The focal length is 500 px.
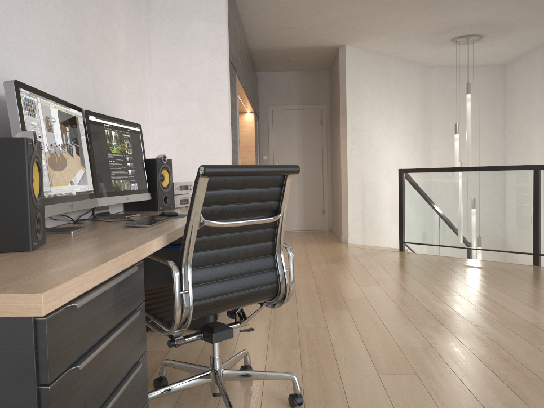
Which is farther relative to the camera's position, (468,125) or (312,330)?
(468,125)

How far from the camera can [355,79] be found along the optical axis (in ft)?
22.7

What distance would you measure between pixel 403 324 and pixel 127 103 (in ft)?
7.47

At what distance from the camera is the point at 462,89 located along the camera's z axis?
828cm

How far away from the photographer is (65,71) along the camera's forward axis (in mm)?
2368

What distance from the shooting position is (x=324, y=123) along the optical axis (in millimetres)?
8369

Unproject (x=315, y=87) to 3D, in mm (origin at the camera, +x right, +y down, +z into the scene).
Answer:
(736, -1957, 8351)

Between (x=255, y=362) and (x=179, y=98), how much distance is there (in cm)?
218

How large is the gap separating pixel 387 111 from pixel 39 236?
21.5 feet

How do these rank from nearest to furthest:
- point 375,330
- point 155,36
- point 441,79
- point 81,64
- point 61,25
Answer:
1. point 61,25
2. point 81,64
3. point 375,330
4. point 155,36
5. point 441,79

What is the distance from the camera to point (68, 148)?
6.74ft

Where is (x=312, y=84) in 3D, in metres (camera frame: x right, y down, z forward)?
(0.68, -2.00, 8.35)

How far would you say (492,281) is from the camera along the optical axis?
4.29 m

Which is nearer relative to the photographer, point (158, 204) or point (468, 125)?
point (158, 204)

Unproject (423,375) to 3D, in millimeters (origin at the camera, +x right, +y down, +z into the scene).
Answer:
(710, 804, 2338)

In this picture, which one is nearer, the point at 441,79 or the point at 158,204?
the point at 158,204

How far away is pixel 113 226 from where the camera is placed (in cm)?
217

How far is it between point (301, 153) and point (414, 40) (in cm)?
264

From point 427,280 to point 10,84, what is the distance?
12.1 feet

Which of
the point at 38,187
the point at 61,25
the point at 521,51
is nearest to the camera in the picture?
the point at 38,187

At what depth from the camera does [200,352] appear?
107 inches

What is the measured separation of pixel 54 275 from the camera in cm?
107

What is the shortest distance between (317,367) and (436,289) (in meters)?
1.91
